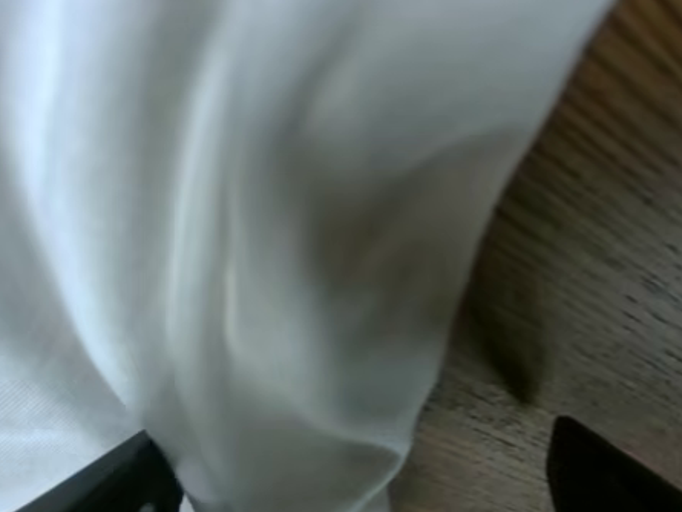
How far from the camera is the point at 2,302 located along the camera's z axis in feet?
0.28

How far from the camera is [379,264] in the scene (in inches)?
3.20

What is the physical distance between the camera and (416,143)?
7.5cm

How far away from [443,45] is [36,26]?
54 millimetres

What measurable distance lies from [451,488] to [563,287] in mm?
55

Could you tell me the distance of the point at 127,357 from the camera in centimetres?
8.7

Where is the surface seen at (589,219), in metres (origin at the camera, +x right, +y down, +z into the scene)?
(0.043, -0.006, 0.082)

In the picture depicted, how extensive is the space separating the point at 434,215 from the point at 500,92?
0.02 meters

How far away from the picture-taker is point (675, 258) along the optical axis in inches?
3.38

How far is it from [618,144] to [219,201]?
0.06 m

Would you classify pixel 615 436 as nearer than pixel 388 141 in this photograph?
No

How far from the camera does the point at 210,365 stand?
0.286 feet

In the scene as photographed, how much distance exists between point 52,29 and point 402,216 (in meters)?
0.05

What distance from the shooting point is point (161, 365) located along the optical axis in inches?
3.46

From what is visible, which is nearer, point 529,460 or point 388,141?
point 388,141

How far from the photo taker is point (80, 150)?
7.2 cm

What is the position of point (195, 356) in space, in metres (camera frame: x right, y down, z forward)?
(-0.025, 0.017, 0.087)

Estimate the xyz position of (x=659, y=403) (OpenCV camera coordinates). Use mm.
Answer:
(68, 32, 101)

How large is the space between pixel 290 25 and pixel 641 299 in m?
0.08

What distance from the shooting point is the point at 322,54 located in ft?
0.23
